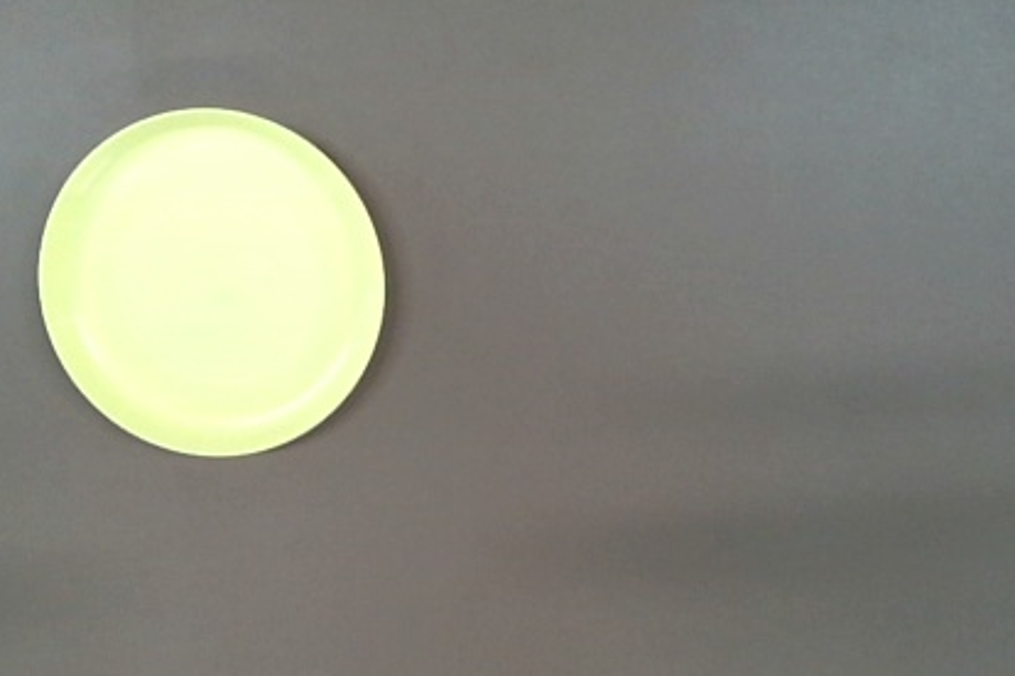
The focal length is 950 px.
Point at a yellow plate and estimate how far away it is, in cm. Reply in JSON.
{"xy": [209, 265], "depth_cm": 51.3}
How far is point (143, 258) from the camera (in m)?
0.512
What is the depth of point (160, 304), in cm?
51.7
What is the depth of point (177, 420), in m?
0.529
